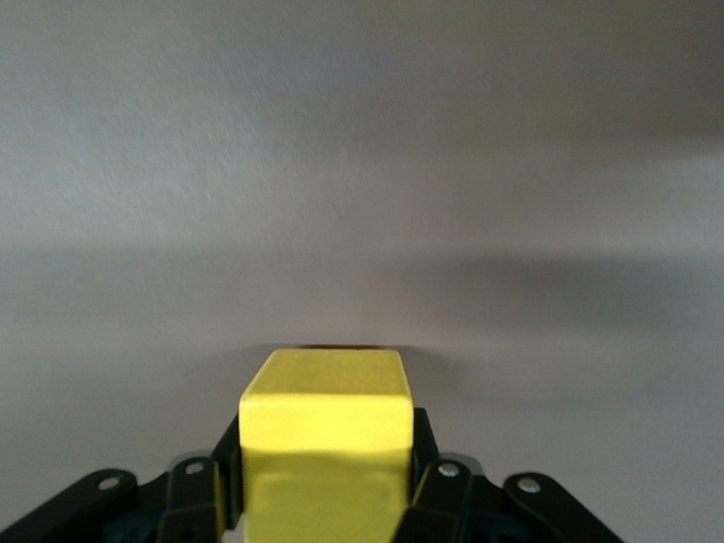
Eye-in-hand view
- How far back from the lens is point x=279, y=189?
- Approx. 17.1 cm
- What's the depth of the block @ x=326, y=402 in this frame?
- Approx. 12.4 cm
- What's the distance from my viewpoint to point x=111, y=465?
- Approx. 18.6 cm
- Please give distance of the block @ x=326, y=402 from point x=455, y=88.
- Approx. 12.3 cm
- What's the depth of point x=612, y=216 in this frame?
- Approx. 17.1 cm
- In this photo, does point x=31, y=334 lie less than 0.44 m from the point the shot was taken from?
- Yes
